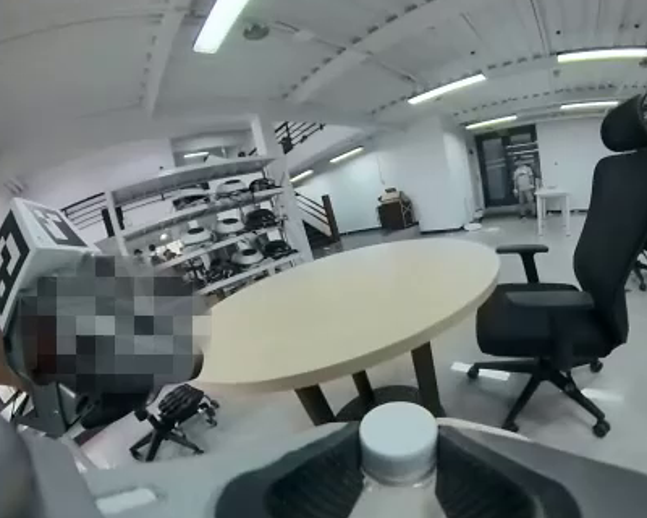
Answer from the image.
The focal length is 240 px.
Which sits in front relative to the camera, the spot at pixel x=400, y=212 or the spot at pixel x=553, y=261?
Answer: The spot at pixel x=553, y=261
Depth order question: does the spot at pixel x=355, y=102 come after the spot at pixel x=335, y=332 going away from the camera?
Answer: Yep
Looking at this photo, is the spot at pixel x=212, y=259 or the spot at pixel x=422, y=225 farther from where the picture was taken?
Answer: The spot at pixel x=422, y=225
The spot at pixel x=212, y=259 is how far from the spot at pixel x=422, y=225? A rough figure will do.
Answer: Roughly 15 feet
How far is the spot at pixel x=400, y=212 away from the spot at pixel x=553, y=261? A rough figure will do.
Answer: Roughly 12 feet
